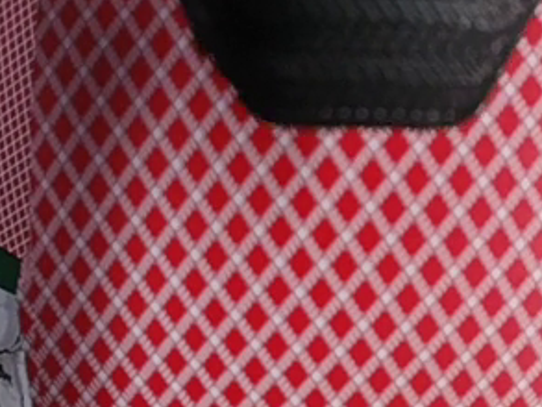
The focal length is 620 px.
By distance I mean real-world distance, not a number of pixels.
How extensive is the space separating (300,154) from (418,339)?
0.020 m

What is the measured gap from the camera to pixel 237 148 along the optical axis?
0.054m

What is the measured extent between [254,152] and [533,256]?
2.6 cm

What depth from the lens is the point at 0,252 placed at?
19.4 centimetres

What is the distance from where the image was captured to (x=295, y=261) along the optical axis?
55 mm

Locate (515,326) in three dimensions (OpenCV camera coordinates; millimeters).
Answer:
(22, 12, 53)

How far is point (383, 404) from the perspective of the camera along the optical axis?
56 millimetres

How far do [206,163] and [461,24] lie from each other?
2.7cm

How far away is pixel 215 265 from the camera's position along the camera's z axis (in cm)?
5.6

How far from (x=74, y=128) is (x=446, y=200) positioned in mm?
34

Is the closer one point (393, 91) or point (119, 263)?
point (393, 91)

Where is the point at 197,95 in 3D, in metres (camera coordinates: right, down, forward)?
(-0.006, -0.009, 0.053)

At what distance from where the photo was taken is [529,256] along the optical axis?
0.171 feet

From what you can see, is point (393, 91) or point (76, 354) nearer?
point (393, 91)

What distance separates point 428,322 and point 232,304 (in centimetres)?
1.8

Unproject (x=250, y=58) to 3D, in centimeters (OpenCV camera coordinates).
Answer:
(-0.1, -0.8, 3.6)

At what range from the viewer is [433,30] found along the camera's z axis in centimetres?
3.3

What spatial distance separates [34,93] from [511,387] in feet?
0.171

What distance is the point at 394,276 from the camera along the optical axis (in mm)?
54

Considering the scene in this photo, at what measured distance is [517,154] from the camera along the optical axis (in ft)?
0.168
